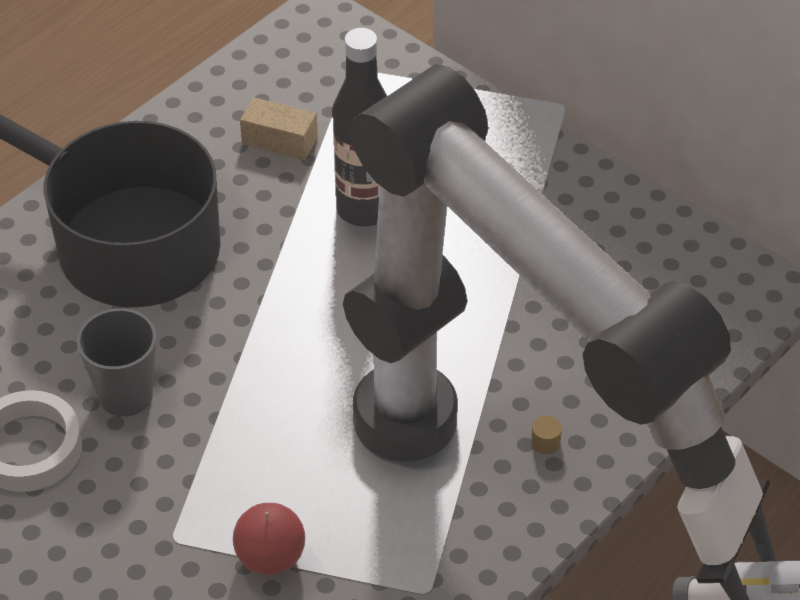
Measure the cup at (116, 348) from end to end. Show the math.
Actual span ≈ 10.3 cm
Opposite edges: (116, 308), (116, 415)
Span in pixels = 415 - 308 = 107 px
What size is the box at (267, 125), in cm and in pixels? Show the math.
Actual span ≈ 8.2 cm
Opposite edges: (240, 119), (316, 138)
Span in pixels = √((316 - 240)² + (138 - 119)²) = 78 px
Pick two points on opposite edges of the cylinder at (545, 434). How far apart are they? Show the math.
Actual span ≈ 3.4 cm
Opposite edges: (544, 453), (548, 416)
Span in pixels = √((548 - 544)² + (453 - 416)²) = 37 px
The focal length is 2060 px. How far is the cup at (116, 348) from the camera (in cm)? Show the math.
Distance from the camera = focal length × actual span / span in pixels = 2060 × 10.3 / 107 = 198.3 cm
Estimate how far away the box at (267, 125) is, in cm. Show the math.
Distance from the camera = focal length × actual span / span in pixels = 2060 × 8.2 / 78 = 216.6 cm
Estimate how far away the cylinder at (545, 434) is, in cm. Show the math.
Distance from the camera = focal length × actual span / span in pixels = 2060 × 3.4 / 37 = 189.3 cm
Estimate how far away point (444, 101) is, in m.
1.615
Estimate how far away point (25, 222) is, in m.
2.122
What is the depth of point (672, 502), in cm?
266.0
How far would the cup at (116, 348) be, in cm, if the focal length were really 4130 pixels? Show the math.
Distance from the camera = focal length × actual span / span in pixels = 4130 × 10.3 / 107 = 397.6 cm
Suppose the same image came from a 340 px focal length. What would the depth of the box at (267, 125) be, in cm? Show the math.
Distance from the camera = focal length × actual span / span in pixels = 340 × 8.2 / 78 = 35.7 cm
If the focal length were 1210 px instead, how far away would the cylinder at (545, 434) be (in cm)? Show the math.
Distance from the camera = focal length × actual span / span in pixels = 1210 × 3.4 / 37 = 111.2 cm
